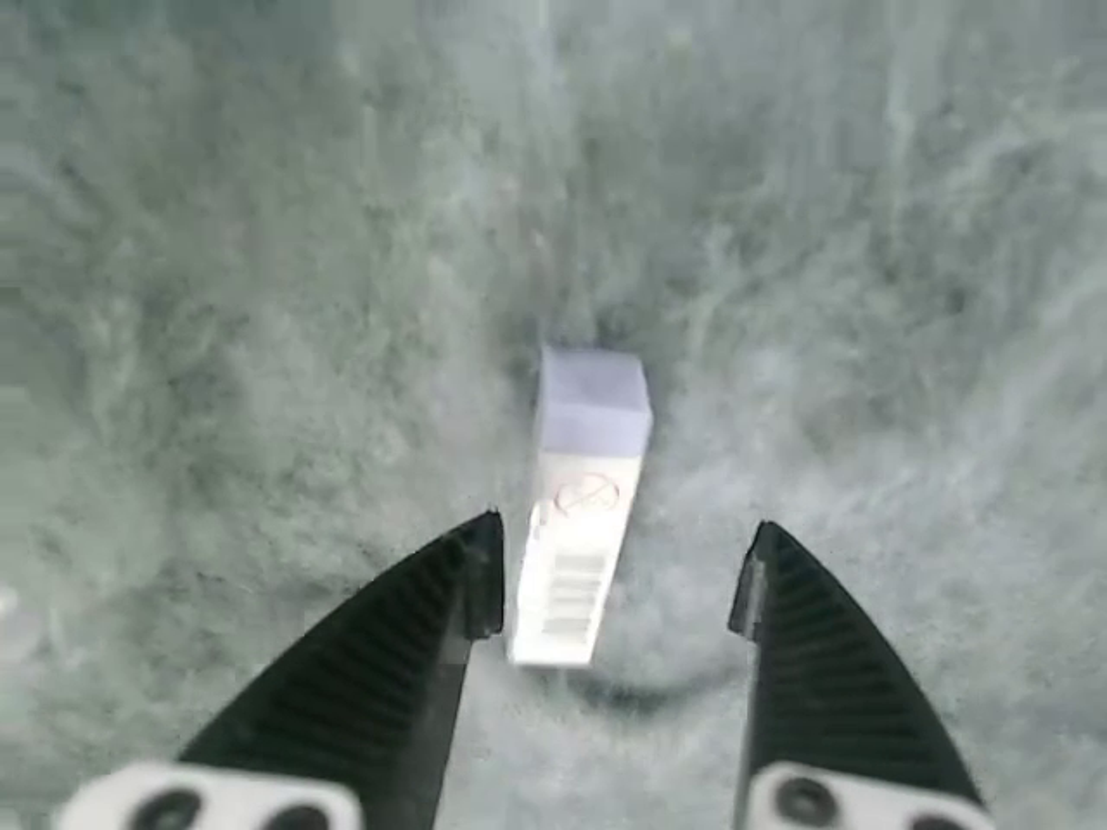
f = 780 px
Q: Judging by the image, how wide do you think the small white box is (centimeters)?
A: About 1.4 cm
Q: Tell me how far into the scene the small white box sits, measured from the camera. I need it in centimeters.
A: About 11.8 cm
